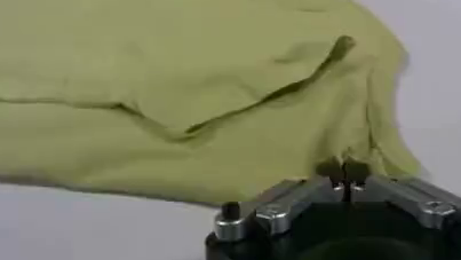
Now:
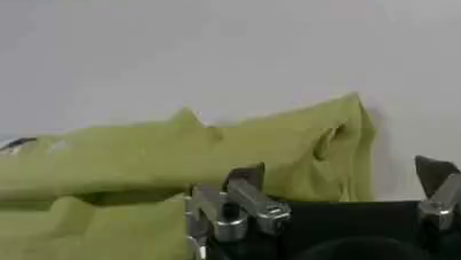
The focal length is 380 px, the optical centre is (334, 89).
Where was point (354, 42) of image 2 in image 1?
[380, 17]
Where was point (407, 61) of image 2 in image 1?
[439, 44]
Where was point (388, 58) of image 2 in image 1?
[417, 38]
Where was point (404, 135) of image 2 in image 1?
[432, 121]
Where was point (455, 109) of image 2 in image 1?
out of view
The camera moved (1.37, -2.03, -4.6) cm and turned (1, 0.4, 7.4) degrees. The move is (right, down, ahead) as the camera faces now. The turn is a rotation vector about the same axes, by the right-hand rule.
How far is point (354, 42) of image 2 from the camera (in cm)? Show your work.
In image 1: (380, 17)
Lens distortion: small
Corrected for the turn = (380, 17) rotated by (-1, -0.4, -7.4) degrees = (368, 19)
Shift in y = 19 - 42 = -23 px
Pixels from centre = 19 - 89 = -70 px
Depth = (focal length * move down - pixels from centre * move ahead) / shift = (380 * (-2.03) - (-70) * (-4.6)) / (-23) = (-771.4 - 322) / (-23) = -1093.4 / (-23) = 47.5 cm
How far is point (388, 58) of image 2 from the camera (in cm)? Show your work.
In image 1: (417, 38)
Lens distortion: small
Corrected for the turn = (417, 38) rotated by (-1, -0.4, -7.4) degrees = (407, 35)
Shift in y = 35 - 58 = -23 px
Pixels from centre = 35 - 89 = -54 px
Depth = (focal length * move down - pixels from centre * move ahead) / shift = (380 * (-2.03) - (-54) * (-4.6)) / (-23) = (-771.4 - 248.4) / (-23) = -1019.8 / (-23) = 44.3 cm
